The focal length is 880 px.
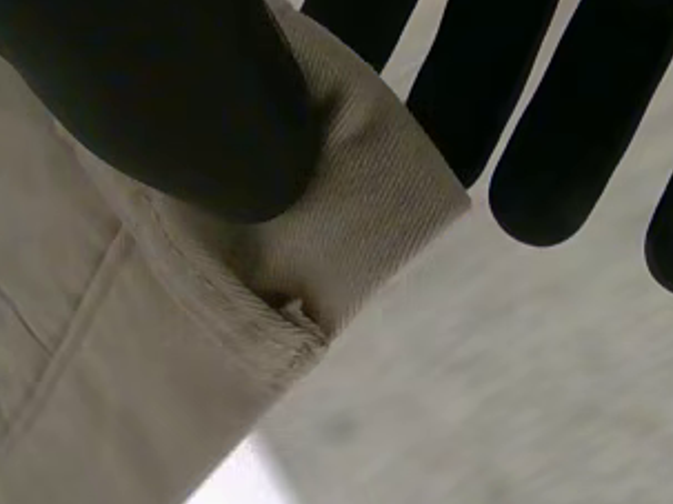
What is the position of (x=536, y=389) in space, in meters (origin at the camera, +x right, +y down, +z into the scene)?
(0.162, 0.111, 0.694)

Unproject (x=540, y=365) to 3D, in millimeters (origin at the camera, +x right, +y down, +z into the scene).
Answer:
(165, 91, 693)

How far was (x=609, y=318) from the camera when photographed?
2.216 feet

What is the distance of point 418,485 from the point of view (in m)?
0.724

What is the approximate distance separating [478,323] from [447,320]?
0.026 metres

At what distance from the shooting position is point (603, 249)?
0.680m

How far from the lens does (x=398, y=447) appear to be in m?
0.732

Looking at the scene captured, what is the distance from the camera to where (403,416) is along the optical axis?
2.400 feet

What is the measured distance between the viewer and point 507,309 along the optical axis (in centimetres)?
70.5

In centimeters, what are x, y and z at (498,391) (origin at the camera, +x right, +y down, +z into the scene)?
(13.3, 11.4, 70.4)

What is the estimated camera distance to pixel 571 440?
26.85 inches

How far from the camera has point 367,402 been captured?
0.743 meters

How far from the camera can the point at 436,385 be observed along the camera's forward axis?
0.723 m
